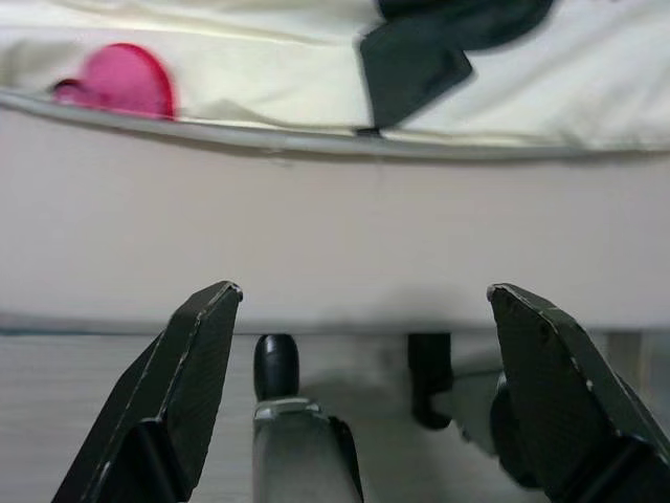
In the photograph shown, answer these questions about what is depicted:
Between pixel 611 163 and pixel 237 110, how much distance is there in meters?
0.274

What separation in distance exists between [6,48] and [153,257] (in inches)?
5.36

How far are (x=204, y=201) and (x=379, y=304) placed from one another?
0.142 m

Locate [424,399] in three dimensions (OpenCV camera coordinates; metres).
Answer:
(0.142, 0.246, 0.709)

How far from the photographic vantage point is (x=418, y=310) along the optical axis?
318 millimetres

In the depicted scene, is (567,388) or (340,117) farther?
(340,117)

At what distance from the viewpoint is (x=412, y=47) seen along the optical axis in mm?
252

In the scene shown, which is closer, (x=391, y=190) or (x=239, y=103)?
(x=239, y=103)

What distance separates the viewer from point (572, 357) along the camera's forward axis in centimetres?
7.6

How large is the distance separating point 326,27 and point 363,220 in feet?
0.404

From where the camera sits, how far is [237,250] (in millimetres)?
291

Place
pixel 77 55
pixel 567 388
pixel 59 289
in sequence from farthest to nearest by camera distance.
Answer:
1. pixel 59 289
2. pixel 77 55
3. pixel 567 388

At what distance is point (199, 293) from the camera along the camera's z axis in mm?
99

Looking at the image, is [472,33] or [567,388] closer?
[567,388]

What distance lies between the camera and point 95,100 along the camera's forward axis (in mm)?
236

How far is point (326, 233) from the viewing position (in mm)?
297

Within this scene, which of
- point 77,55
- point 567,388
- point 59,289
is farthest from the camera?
point 59,289

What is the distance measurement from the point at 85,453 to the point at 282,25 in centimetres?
24.2

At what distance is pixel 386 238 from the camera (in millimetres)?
304

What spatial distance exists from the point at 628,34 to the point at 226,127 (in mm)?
258

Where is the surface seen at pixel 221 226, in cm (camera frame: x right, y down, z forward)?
(-7.9, -1.7, 28.7)

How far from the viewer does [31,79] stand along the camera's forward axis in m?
0.239

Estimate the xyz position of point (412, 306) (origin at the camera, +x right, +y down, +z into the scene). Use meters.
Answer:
(0.055, 0.041, 0.317)
